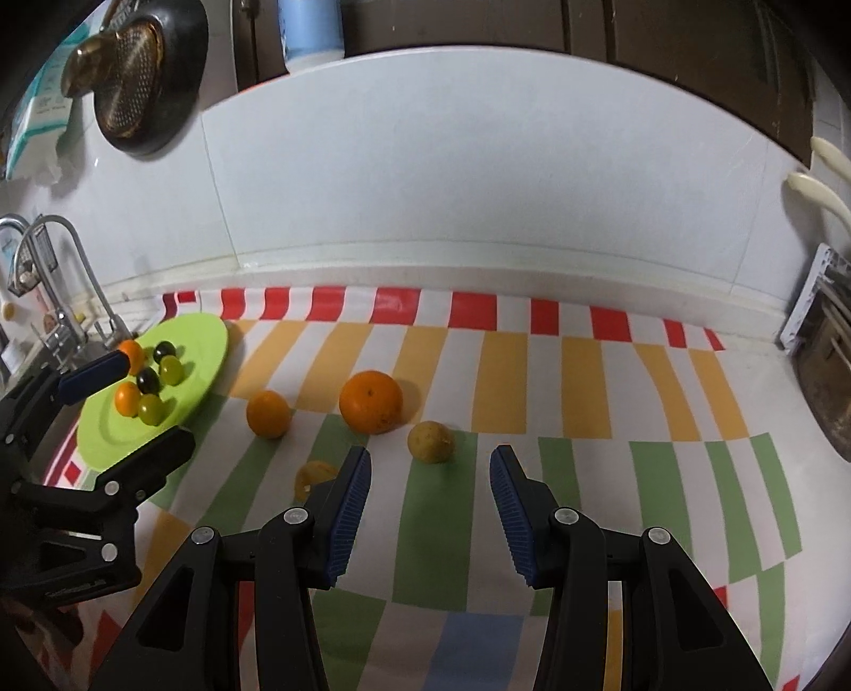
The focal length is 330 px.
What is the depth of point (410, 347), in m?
0.278
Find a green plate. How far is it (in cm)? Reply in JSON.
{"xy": [202, 329], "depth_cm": 29.7}
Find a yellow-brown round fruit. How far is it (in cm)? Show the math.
Location: (430, 442)
Edge pixels: (407, 442), (454, 442)
Size in pixels = 454 - 407 = 47 px
Physical size ≈ 2.7 cm
Depth = focal length * physical size / size in pixels = 330 * 2.7 / 47 = 19.0 cm
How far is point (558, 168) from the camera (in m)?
0.226
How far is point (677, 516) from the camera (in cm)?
14.8
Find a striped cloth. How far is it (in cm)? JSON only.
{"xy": [618, 409], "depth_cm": 21.6}
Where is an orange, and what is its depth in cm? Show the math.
Location: (370, 397)
Edge pixels: (370, 370), (370, 434)
Size in pixels = 434 - 370 = 64 px
Physical size ≈ 4.0 cm
Depth = focal length * physical size / size in pixels = 330 * 4.0 / 64 = 20.6 cm
